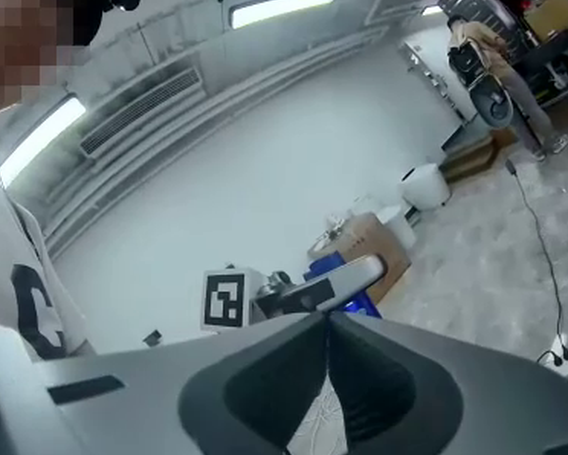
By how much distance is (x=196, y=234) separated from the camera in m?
2.564

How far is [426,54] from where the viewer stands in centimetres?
318.0

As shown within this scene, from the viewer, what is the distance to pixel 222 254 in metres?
2.582

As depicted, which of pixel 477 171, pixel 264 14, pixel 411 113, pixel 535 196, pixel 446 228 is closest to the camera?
pixel 535 196

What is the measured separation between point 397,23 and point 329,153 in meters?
3.324

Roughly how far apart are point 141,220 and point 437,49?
603.2 cm

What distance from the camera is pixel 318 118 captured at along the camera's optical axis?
283.5 centimetres

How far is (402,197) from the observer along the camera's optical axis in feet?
9.502

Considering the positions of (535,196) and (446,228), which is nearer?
(535,196)

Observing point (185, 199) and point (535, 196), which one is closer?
point (535, 196)

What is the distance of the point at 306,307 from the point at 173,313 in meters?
2.732

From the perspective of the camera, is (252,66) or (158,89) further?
(252,66)

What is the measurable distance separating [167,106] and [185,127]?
0.337 m

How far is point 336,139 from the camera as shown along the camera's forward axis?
2.840 metres

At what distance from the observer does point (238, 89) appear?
2269 mm

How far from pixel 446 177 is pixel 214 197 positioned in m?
3.095

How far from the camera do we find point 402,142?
2.971 metres

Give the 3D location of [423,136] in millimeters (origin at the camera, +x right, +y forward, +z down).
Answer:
(2210, 3042, -1431)

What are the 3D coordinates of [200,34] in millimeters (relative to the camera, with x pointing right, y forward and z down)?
(-843, 1664, -1714)

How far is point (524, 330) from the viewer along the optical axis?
0.662 m

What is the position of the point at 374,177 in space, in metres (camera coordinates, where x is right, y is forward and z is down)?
(1.211, 2.866, -0.656)

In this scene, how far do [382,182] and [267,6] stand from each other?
243.8cm

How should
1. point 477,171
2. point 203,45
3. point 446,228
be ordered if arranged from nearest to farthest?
point 203,45 < point 446,228 < point 477,171
